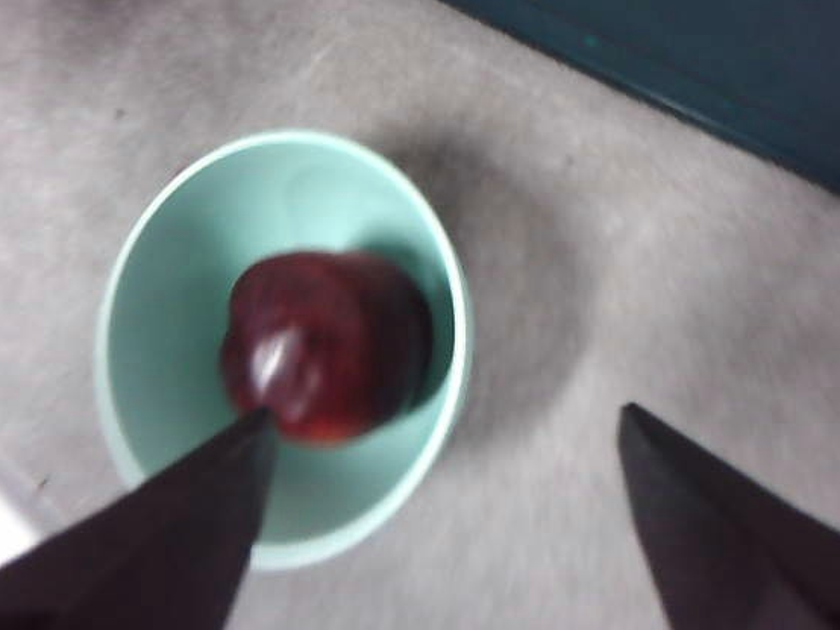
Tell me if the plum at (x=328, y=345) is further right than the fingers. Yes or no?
no
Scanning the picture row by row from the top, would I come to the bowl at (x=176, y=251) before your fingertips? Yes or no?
yes
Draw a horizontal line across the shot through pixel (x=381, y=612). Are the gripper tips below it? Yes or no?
no
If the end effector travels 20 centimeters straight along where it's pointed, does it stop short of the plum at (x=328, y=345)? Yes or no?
no
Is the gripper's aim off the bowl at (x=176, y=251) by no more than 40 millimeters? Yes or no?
no
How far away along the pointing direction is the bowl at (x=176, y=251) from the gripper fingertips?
11.3 centimeters
